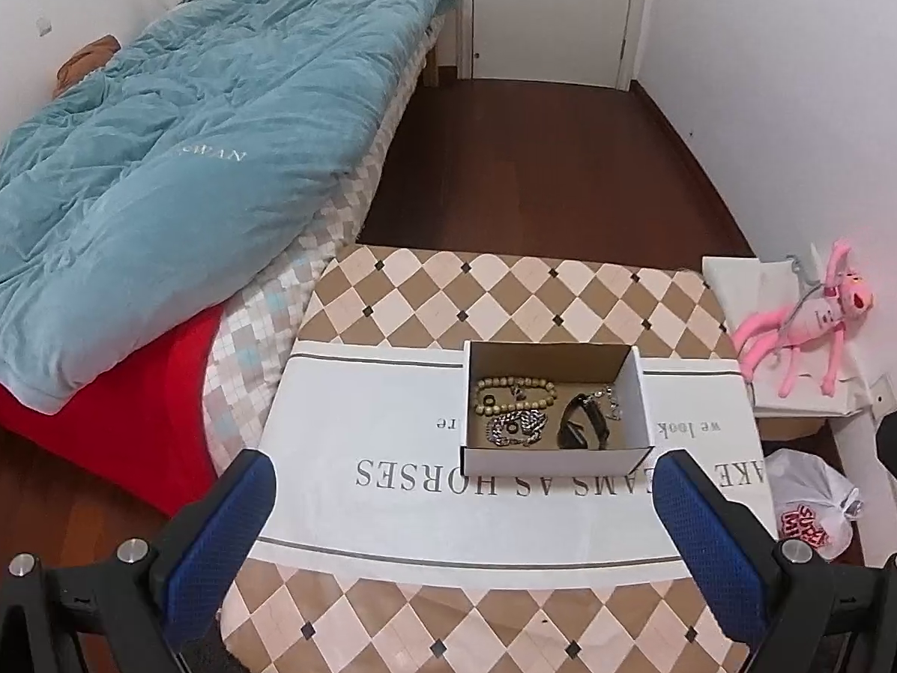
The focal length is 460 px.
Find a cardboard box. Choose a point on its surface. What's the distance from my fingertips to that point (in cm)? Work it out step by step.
Where the fingertips would meet: pixel (460, 438), depth ≈ 13.1 cm
Cardboard box: pixel (576, 369), depth ≈ 49.7 cm
Forward = object depth - fingertip depth = 49.7 - 13.1 = 36.6 cm
Right of the fingertips ≈ 12.8 cm
Down from the fingertips ≈ 2.2 cm
Straight-line distance = √(forward² + right² + down²) = √(36.6² + 12.8² + 2.2²) = 38.8 cm
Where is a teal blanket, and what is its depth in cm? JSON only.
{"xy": [139, 200], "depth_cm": 45.4}
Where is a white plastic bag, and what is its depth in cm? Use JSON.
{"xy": [817, 504], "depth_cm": 64.1}
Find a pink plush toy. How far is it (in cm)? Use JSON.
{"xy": [838, 301], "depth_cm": 75.1}
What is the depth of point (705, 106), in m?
1.448
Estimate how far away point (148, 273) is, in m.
0.429
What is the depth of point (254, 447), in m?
0.474
